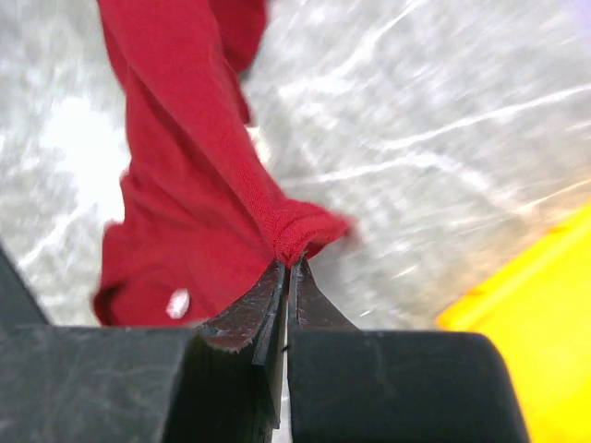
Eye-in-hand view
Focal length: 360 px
Query: Tell me which of the point at (510,101) and the point at (54,280) sits nearer to the lens. Answer in a sentence.
Result: It looks like the point at (54,280) is nearer.
Query: Tell me which of the point at (79,187) and the point at (437,24) sits nearer to the lens. Answer in a sentence.
Result: It looks like the point at (79,187) is nearer.
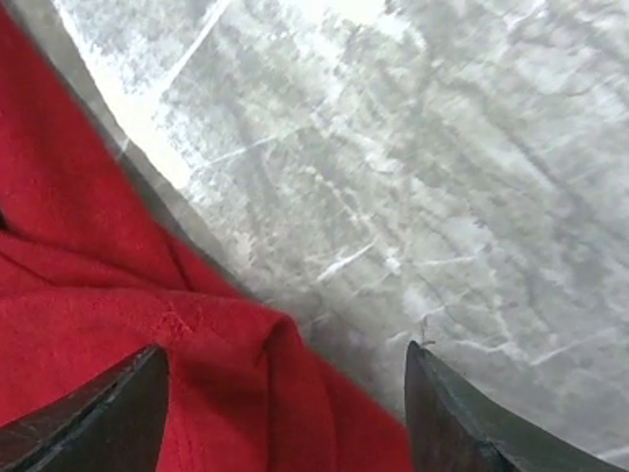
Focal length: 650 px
Query: Tell me which of the point at (505,466) and the point at (230,135) sits nearer to the lens. Answer in a sentence.
Result: It looks like the point at (505,466) is nearer.
